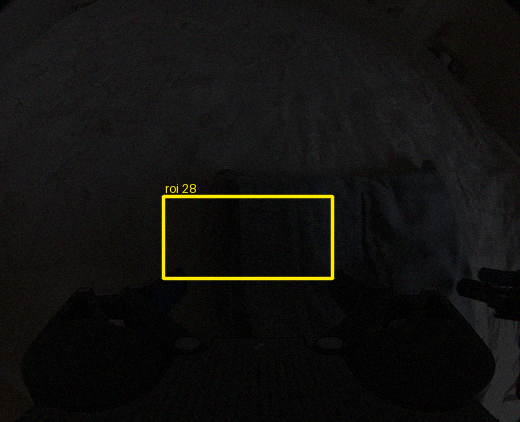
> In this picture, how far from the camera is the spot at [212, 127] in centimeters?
~23.4 centimeters
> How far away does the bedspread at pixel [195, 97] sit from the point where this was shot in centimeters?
~24.8 centimeters
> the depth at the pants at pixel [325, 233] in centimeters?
~17.9 centimeters
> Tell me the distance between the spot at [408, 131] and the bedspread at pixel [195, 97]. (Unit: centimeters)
~32.7 centimeters
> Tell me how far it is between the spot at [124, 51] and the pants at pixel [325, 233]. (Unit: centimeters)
~38.0 centimeters
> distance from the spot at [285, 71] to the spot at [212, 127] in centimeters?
~17.5 centimeters
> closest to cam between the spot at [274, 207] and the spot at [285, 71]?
the spot at [274, 207]
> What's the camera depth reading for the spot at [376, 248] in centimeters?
~18.9 centimeters
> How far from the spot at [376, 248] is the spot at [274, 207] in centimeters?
~9.6 centimeters
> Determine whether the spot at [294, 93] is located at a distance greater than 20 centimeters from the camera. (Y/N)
Y
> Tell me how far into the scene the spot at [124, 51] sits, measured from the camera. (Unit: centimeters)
~26.3 centimeters
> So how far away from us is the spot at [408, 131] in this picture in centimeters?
~32.6 centimeters
